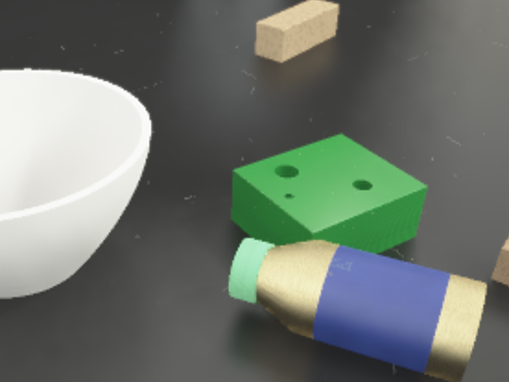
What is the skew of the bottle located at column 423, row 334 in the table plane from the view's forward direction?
71°
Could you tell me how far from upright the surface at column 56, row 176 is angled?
34°
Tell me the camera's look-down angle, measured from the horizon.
33°
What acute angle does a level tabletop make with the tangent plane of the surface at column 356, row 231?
90°
